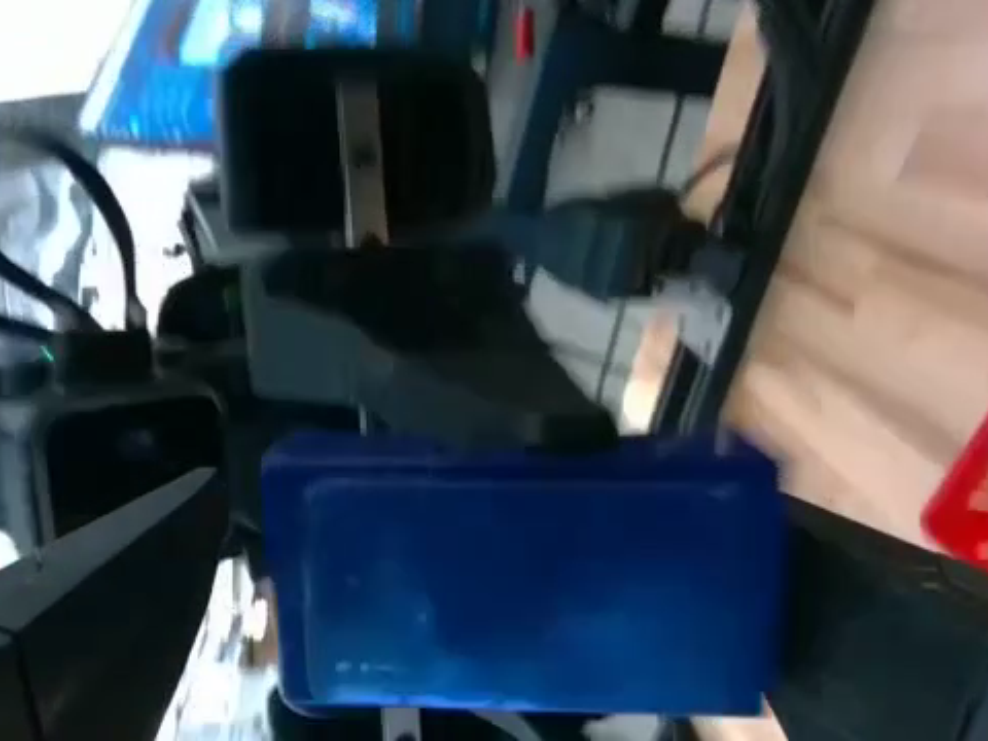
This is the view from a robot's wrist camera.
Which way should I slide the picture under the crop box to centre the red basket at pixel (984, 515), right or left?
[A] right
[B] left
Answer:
B
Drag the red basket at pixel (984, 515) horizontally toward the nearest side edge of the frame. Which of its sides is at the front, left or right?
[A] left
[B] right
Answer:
B
